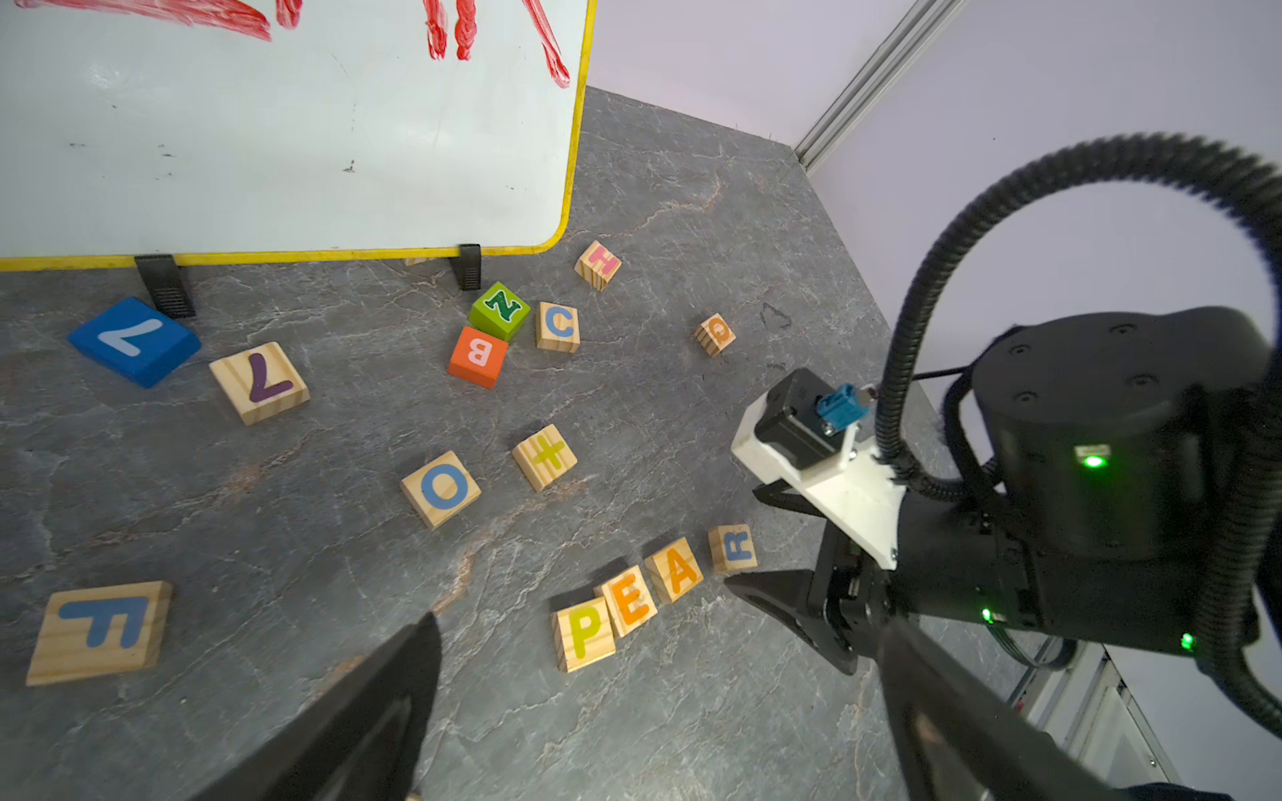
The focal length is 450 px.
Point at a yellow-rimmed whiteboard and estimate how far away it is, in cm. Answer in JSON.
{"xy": [234, 137], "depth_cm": 21.9}
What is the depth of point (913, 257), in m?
0.667
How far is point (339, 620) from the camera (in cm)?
22.1
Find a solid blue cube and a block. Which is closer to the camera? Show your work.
Solid blue cube: pixel (131, 338), depth ≈ 21.3 cm
Block: pixel (438, 488), depth ≈ 25.4 cm
Depths: 21.3 < 25.4
Answer: solid blue cube
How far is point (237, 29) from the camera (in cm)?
19.9
